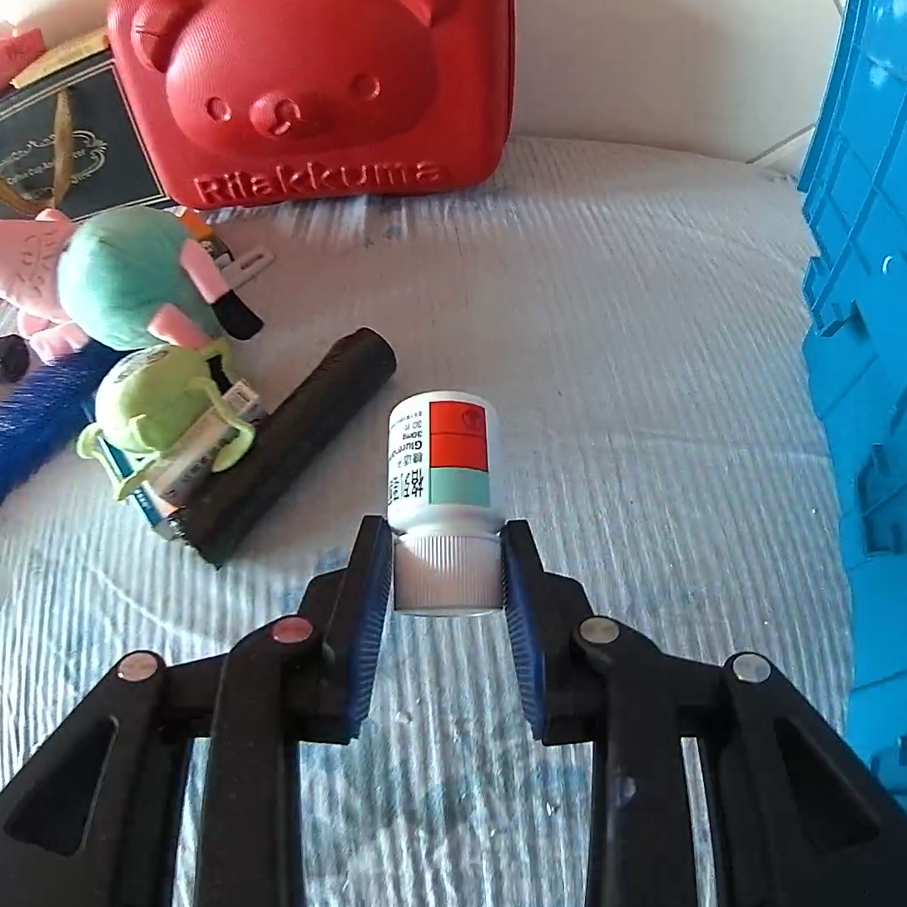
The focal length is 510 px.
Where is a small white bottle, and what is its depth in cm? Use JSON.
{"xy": [443, 465], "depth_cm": 11.2}
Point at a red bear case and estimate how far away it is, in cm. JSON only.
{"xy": [323, 56], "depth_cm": 26.5}
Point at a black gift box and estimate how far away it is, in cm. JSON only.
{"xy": [110, 172], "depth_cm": 38.1}
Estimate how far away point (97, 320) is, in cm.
24.9
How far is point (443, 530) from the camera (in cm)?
11.0
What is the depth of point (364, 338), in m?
0.274
